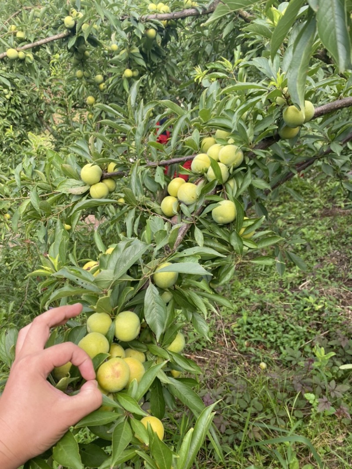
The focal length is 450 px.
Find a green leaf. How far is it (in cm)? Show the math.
Location: (300, 62)
Endpoints: (294, 103), (311, 16)
Size in the image = √((311 - 294)² + (103 - 16)²) = 89 px
Real size ≈ 10.0 cm
Distance = focal length · real size / size in the image = 450 · 10.0 / 89 = 50.6 cm
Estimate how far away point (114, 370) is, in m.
0.661
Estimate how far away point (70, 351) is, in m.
0.626
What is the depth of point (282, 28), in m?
0.526
